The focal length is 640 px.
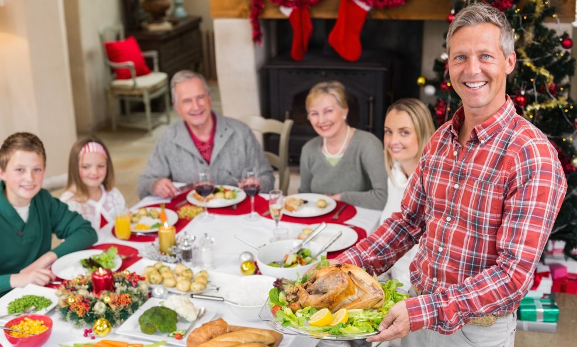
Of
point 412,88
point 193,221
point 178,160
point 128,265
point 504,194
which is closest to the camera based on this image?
point 504,194

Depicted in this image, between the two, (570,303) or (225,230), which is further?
(570,303)

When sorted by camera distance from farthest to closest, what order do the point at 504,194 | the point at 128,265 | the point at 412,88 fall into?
the point at 412,88 → the point at 128,265 → the point at 504,194

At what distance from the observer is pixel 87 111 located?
639 centimetres

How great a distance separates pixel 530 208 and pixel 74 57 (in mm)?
5636

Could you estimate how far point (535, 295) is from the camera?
316cm

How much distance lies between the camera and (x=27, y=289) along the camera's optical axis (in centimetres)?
200

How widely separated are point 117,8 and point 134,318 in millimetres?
5708

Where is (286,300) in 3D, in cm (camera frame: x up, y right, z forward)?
(-31, -1, 158)

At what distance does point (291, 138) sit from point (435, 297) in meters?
3.44

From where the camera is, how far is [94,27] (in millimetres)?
6348

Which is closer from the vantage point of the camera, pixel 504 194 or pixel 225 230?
pixel 504 194

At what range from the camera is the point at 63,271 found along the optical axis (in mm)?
2117

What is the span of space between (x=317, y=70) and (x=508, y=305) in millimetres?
3313

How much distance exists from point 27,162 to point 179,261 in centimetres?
66

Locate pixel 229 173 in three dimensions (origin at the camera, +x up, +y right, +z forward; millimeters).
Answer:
(0, -281, 3051)

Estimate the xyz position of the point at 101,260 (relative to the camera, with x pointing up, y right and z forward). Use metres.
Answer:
(-0.30, -0.64, 2.17)

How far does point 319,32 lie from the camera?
4992 mm

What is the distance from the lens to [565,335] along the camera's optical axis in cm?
297

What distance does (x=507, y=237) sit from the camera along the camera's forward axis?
4.53 ft

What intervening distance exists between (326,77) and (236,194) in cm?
199

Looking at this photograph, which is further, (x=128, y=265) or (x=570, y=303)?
(x=570, y=303)

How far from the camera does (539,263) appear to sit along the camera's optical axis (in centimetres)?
329
